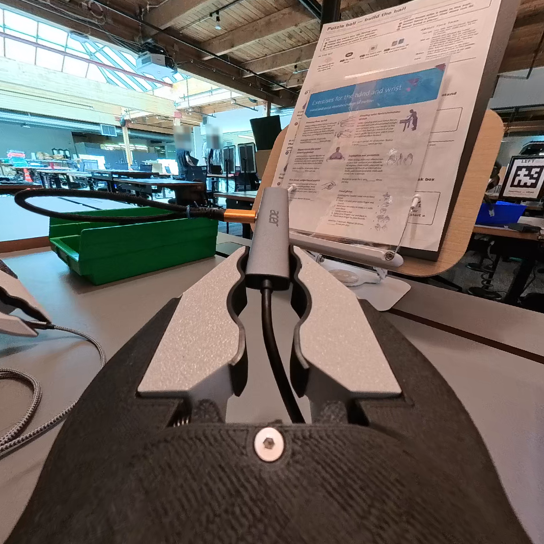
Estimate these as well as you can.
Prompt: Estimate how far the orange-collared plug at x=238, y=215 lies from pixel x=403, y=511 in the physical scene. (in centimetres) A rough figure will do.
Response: Around 15 centimetres.

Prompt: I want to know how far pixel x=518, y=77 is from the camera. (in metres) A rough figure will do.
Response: Around 5.03 metres.

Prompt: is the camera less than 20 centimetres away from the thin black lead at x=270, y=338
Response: Yes.

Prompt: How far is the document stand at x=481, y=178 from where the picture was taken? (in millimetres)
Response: Around 310 millimetres.

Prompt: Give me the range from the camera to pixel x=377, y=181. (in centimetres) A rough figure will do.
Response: Around 37 centimetres.

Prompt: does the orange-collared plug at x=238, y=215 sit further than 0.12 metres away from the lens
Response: Yes.

